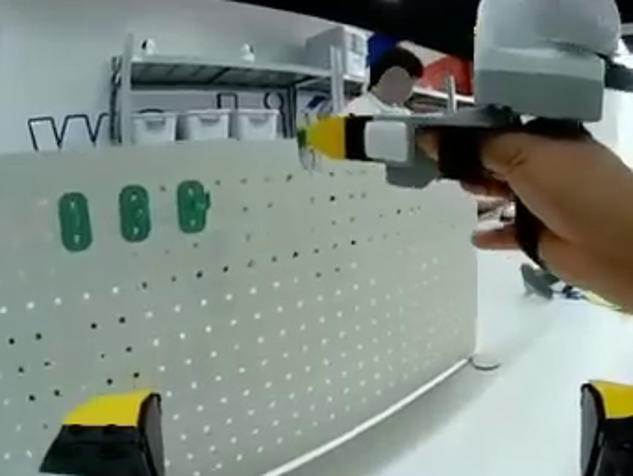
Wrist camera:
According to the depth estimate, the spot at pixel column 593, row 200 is 0.14 meters from the camera.
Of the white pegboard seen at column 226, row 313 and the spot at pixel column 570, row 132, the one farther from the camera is the white pegboard seen at column 226, row 313.
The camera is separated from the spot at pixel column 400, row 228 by 0.48 meters.
